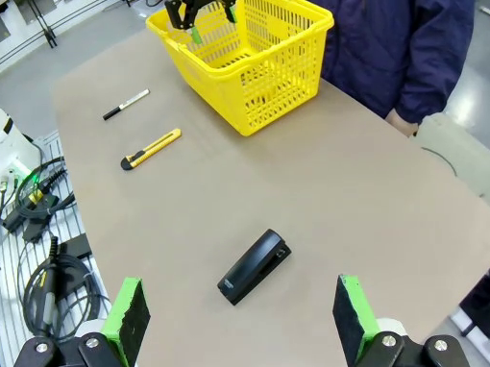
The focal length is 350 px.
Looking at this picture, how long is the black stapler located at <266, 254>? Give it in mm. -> 113 millimetres
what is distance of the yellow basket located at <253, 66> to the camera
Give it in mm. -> 536 millimetres
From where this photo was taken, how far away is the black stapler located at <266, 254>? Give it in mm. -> 471 millimetres
